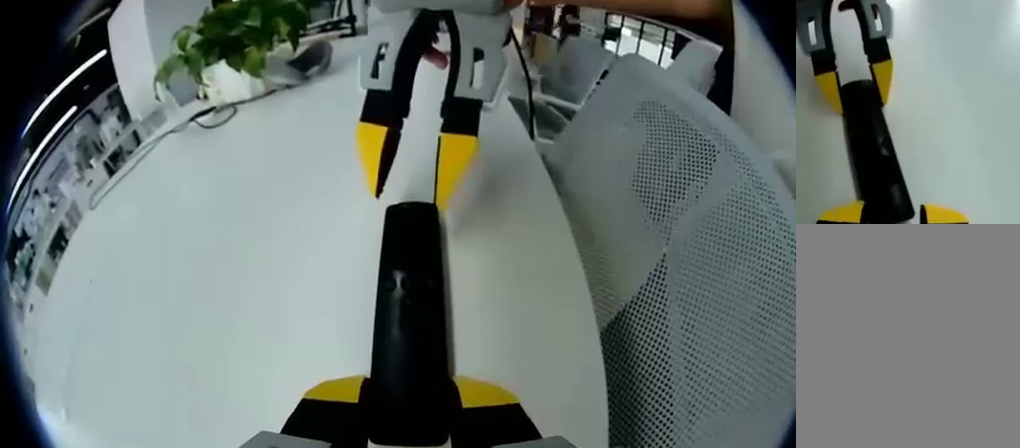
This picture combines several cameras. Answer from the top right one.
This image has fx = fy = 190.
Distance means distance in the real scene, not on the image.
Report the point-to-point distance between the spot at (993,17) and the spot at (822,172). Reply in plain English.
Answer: Measured point to point, the spot at (993,17) and the spot at (822,172) are 0.486 m apart.
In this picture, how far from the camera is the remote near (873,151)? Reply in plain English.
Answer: The photo places the remote near (873,151) at a depth of 0.153 m.
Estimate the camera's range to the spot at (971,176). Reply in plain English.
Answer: The spot at (971,176) lies at roughly 0.165 m from the camera.
